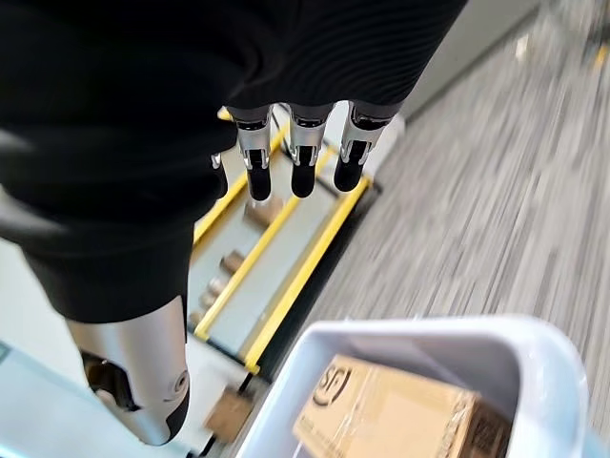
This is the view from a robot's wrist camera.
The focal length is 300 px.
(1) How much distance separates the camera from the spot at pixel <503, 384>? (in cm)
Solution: approximately 20.0 cm
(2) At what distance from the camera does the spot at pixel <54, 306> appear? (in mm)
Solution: approximately 62 mm
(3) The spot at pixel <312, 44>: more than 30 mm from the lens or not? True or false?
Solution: true
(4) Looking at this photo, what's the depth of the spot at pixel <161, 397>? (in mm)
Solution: approximately 79 mm
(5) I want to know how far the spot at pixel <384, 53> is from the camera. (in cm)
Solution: approximately 6.9 cm
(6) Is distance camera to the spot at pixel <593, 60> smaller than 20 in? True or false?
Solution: false
